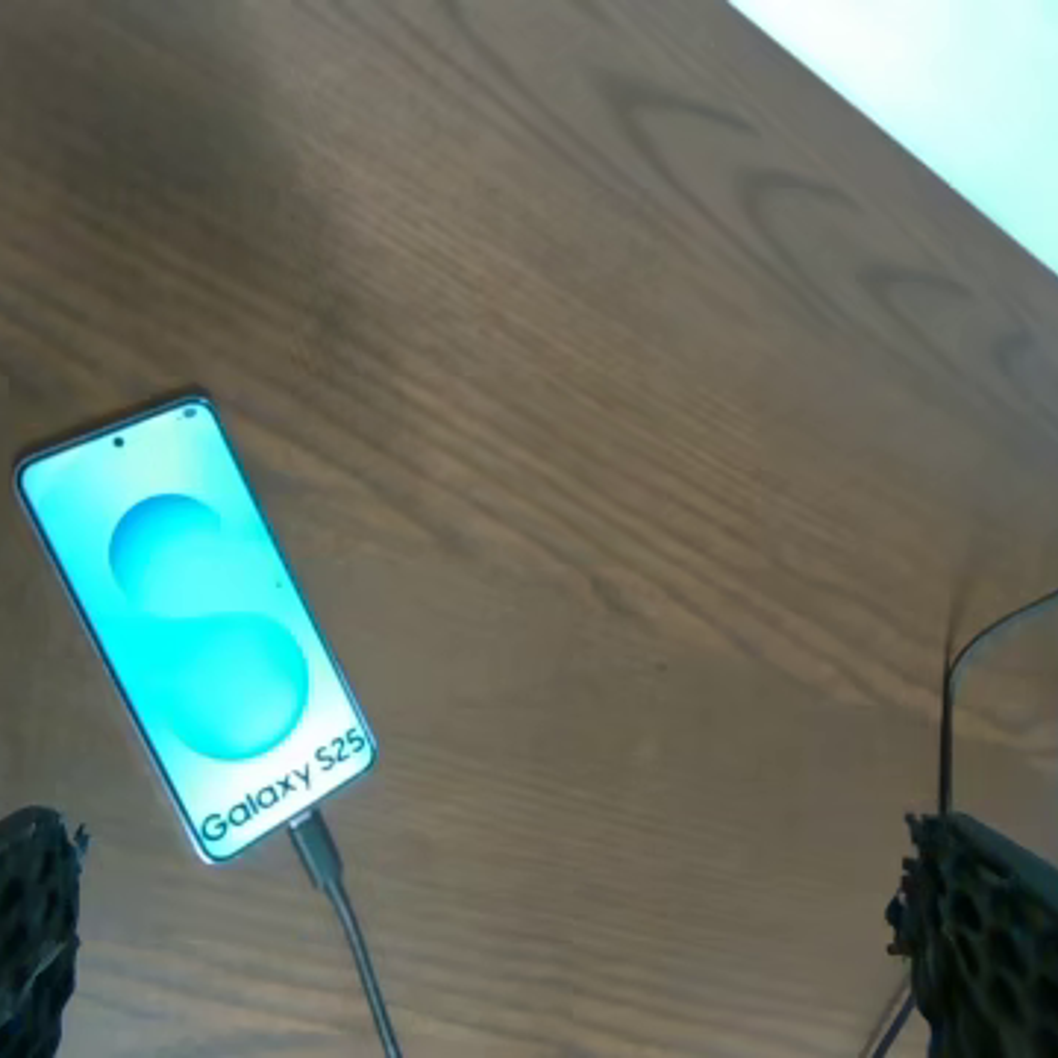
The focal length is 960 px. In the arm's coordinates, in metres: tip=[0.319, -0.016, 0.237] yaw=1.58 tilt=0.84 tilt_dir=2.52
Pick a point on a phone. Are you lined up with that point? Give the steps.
Phone: pixel (136, 495)
Where the gripper would land if lowered straight down: (52, 756)
Gap right in the image ≈ 0.017 m
Gap up in the image ≈ 0.084 m
Image right, in the arm's axes = (cos(yaw), sin(yaw)) = (cos(1.58), sin(1.58)) = (-0.009, 1.000)
Image up, in the arm's axes = (-sin(yaw), cos(yaw)) = (-1.000, -0.009)
Move = gap right × image right + gap up × image up = 0.017 × (-0.009, 1.000) + 0.084 × (-1.000, -0.009) = (-0.084, 0.016) m
Goal = tip + move = (0.319, -0.016) + (-0.084, 0.016) = (0.235, 0.000) m
Length of the move = √((-0.084)² + 0.016²) = 0.086 m
Lined up (within 0.02 m)? 0.086 ≥ 0.02, so no
